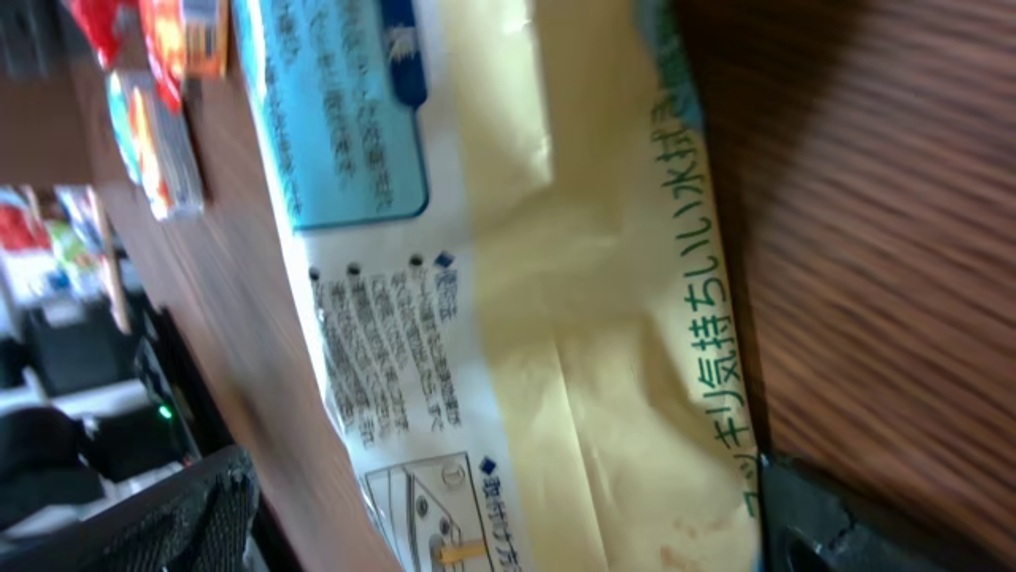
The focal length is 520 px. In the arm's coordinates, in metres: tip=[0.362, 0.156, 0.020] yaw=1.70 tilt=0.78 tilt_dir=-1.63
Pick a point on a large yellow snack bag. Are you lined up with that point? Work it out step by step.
Large yellow snack bag: at (569, 442)
Going straight down, the gripper lands at: (502, 473)
Gap right in the image ≈ 0.009 m
Gap up in the image ≈ 0.007 m
Image right, in the arm's axes = (cos(yaw), sin(yaw)) = (cos(1.70), sin(1.70)) = (-0.129, 0.992)
Image up, in the arm's axes = (-sin(yaw), cos(yaw)) = (-0.992, -0.129)
Move = gap right × image right + gap up × image up = 0.009 × (-0.129, 0.992) + 0.007 × (-0.992, -0.129) = (-0.008, 0.008) m
Target = tip + move = (0.362, 0.156) + (-0.008, 0.008) = (0.354, 0.164) m
Length of the move = √((-0.008)² + 0.008²) = 0.011 m
Lined up (within 0.02 m)? 0.011 < 0.02, so yes
